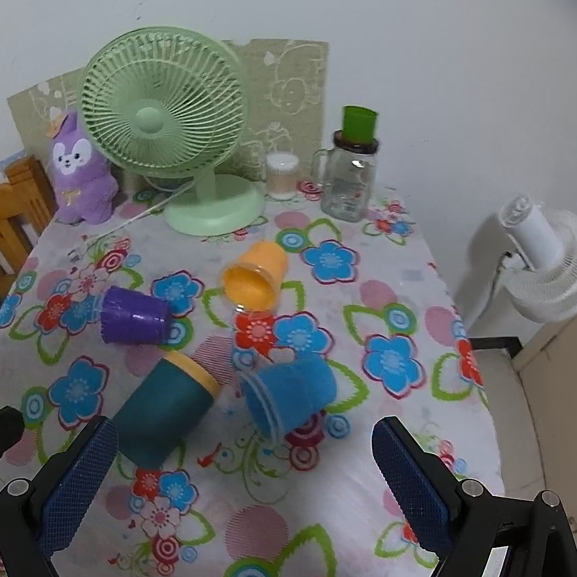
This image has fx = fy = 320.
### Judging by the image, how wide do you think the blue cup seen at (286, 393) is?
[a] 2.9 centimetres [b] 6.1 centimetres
[b]

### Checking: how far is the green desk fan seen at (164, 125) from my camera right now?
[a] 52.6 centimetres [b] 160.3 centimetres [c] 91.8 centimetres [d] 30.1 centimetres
[d]

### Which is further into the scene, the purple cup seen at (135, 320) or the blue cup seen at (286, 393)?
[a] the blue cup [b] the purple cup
[b]

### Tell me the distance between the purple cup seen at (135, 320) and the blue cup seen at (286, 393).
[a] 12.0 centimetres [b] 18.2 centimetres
[b]

